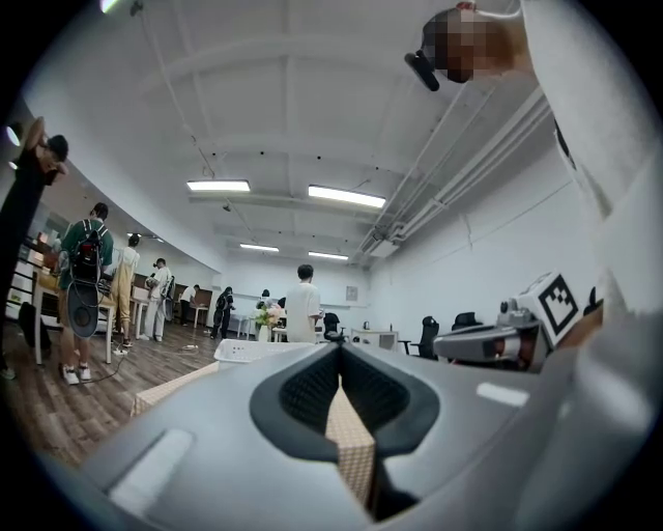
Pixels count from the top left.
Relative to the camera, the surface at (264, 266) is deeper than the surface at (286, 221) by 118 centimetres.
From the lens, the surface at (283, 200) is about 327 centimetres away.
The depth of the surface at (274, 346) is 56 centimetres.
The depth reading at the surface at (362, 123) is 179 centimetres.
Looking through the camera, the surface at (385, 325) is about 403 centimetres away.
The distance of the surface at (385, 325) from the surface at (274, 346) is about 408 centimetres.
